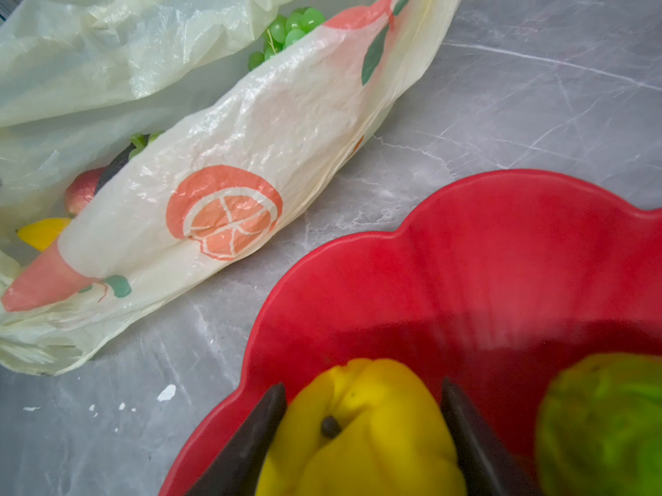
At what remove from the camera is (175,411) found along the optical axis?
0.601 feet

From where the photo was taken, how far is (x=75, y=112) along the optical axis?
0.24 meters

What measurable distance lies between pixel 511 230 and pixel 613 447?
7.4 cm

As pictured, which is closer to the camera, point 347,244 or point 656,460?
point 656,460

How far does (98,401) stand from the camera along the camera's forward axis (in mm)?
210

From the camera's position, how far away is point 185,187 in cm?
12.6

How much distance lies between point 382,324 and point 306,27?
19.4cm

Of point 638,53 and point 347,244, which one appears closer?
point 347,244

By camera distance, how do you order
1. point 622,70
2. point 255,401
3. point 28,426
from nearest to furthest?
point 255,401
point 622,70
point 28,426

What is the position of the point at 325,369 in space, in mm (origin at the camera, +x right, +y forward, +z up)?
(-2, 131, -52)

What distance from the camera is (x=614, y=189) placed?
133mm

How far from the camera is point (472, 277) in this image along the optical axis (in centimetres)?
12.3

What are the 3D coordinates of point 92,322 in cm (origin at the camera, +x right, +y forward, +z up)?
(-14.1, 18.4, -4.1)

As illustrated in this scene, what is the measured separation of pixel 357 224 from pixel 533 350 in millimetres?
116

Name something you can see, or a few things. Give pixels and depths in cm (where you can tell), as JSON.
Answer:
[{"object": "pale-yellow plastic bag", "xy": [247, 128], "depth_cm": 11.4}, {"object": "red flower-shaped plate", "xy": [461, 257], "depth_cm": 12.1}, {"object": "green bumpy fruit", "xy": [634, 429], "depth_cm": 6.5}, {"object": "red fruit", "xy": [81, 195]}, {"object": "yellow lemon", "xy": [375, 438], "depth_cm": 7.0}]

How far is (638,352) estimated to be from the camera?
0.10m

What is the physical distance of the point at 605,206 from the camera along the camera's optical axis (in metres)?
0.09

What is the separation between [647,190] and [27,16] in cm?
38.3
